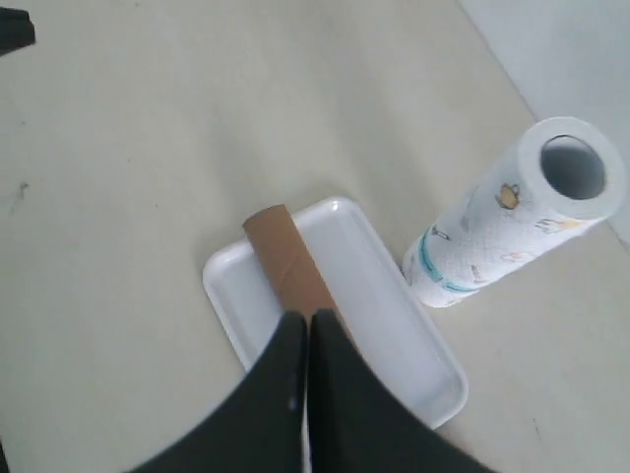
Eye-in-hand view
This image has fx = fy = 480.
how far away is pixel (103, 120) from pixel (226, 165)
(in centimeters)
15.3
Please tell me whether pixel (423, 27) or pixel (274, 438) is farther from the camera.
pixel (423, 27)
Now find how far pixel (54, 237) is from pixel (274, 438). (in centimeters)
52.2
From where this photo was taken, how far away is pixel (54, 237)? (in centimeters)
51.5
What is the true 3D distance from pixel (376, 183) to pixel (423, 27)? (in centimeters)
27.7
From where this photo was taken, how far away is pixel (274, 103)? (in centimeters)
62.5
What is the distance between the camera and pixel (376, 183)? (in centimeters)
60.2
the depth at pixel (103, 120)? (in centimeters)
57.8
